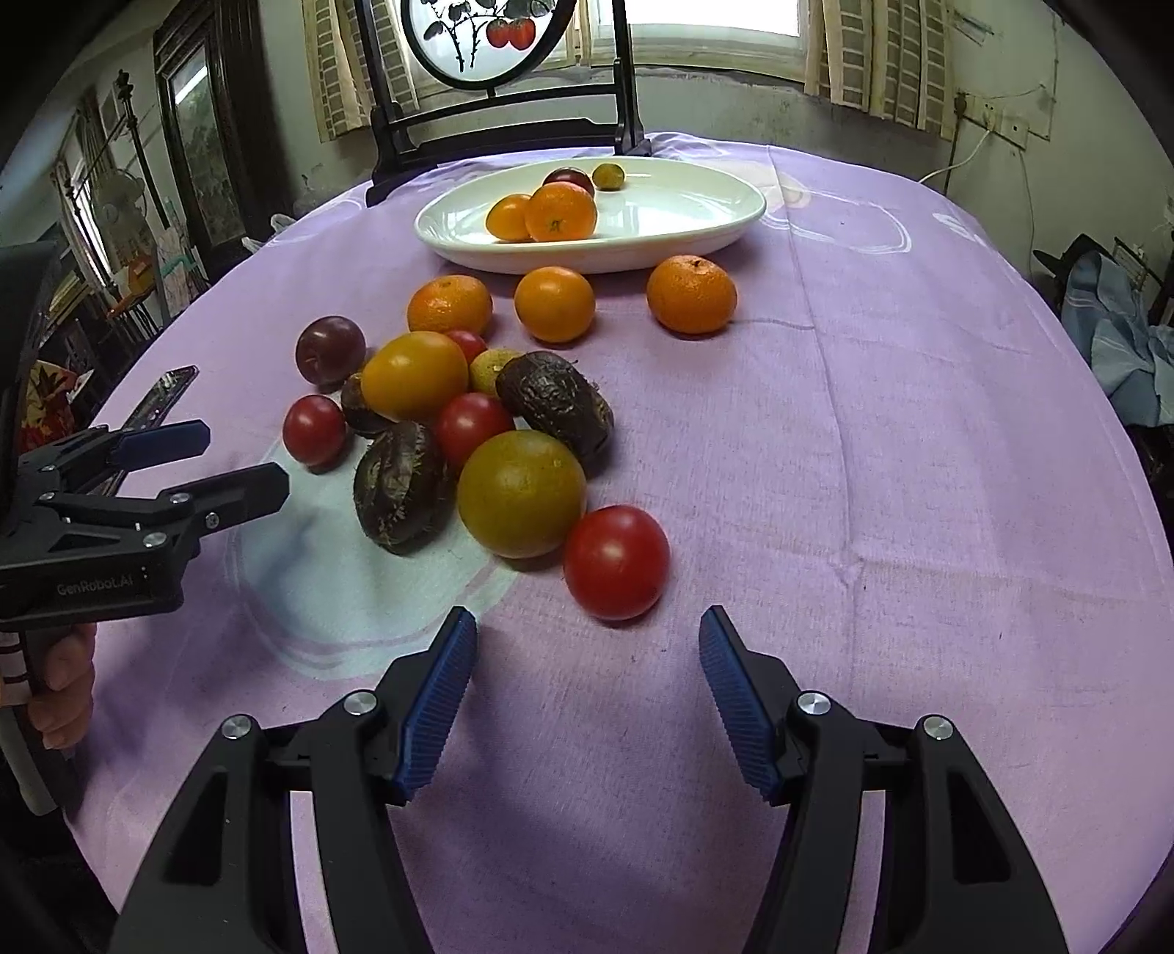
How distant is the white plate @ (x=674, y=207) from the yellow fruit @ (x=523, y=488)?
30.9 centimeters
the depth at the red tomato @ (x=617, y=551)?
11.3 centimeters
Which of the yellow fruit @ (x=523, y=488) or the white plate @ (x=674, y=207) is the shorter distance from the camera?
the yellow fruit
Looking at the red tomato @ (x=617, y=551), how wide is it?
2.8 centimeters
